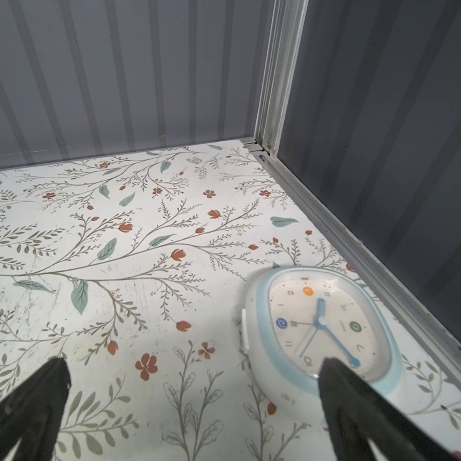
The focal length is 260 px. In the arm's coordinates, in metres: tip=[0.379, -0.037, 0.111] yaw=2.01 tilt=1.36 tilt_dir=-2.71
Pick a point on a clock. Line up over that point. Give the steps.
Clock: pixel (318, 331)
Spot straight below the gripper: (190, 449)
Offset right in the image: about 0.088 m
Offset up in the image: about 0.053 m
Image right, in the arm's axes = (cos(yaw), sin(yaw)) = (cos(2.01), sin(2.01)) = (-0.425, 0.905)
Image up, in the arm's axes = (-sin(yaw), cos(yaw)) = (-0.905, -0.425)
Move = offset right * image right + offset up * image up = 0.088 * (-0.425, 0.905) + 0.053 * (-0.905, -0.425) = (-0.085, 0.057) m
Target = tip + move = (0.379, -0.037) + (-0.085, 0.057) = (0.294, 0.020) m
Length of the move = sqrt((-0.085)^2 + 0.057^2) = 0.102 m
Already lined up (within 0.02 m)? 0.102 >= 0.02, so no
